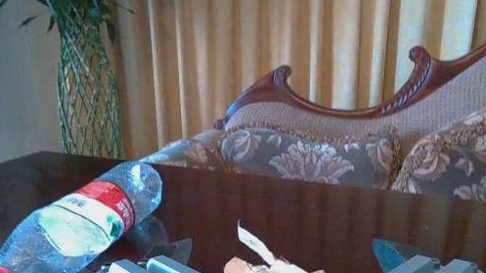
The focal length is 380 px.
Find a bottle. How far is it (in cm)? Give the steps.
Position in the image: (59, 239)
Endpoints: (43, 207), (78, 270)
Span in the image = √((78 - 43)² + (270 - 207)²) = 72 px
Physical span ≈ 6.2 cm
Distance from the camera = focal length × physical span / span in the image = 380 × 6.2 / 72 = 32.7 cm
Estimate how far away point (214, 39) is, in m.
2.333
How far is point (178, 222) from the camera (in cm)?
42.4
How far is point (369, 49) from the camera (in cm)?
204.2
